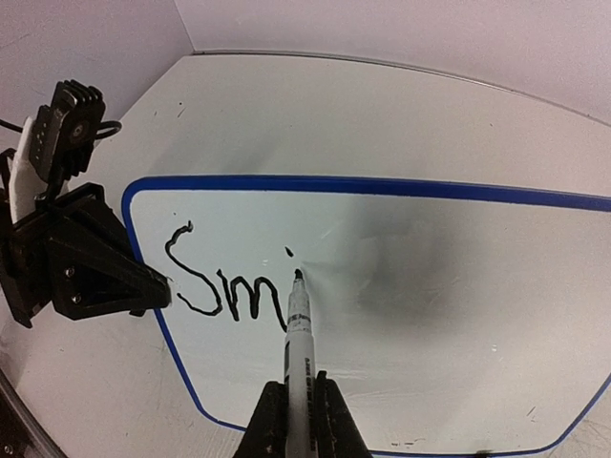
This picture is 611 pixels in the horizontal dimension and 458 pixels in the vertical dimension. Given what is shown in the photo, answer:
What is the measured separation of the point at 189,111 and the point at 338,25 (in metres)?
0.303

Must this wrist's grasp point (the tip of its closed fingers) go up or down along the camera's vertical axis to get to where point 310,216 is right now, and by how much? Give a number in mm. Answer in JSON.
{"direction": "up", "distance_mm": 57}

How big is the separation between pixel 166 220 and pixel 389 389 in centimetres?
15.3

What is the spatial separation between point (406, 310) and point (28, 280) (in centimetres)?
21.0

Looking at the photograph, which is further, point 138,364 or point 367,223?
point 138,364

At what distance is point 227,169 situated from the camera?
421 millimetres

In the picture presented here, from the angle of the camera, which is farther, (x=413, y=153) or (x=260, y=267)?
(x=413, y=153)

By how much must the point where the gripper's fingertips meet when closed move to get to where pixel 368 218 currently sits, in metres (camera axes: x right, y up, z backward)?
(0.025, 0.056, -0.034)

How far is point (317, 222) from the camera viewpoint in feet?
0.441

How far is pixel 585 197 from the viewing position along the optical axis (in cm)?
9.7

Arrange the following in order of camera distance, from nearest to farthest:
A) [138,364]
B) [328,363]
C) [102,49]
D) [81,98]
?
[81,98]
[328,363]
[138,364]
[102,49]

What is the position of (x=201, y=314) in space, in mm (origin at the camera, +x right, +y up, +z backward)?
(-56, -49, -180)

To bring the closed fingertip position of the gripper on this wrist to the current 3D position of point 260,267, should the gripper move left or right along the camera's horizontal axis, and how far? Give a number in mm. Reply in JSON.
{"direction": "left", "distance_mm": 21}

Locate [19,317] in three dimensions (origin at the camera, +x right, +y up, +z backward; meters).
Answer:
(-0.179, -0.056, -0.152)

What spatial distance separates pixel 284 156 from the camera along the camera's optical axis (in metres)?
0.414

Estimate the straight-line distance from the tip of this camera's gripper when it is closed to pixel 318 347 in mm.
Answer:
74

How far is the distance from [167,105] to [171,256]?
482 millimetres

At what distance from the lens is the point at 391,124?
41.3cm

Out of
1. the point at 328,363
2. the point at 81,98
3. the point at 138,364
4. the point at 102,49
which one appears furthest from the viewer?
the point at 102,49

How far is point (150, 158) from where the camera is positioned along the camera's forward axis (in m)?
0.468

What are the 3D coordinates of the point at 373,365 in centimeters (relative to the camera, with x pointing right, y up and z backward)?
(4.0, -7.3, -16.3)

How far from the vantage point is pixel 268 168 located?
1.336 feet

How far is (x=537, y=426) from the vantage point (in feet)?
0.512

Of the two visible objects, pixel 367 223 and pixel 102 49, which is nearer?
pixel 367 223

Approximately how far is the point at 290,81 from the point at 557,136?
425 mm

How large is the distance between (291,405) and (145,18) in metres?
0.744

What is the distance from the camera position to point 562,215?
0.337 ft
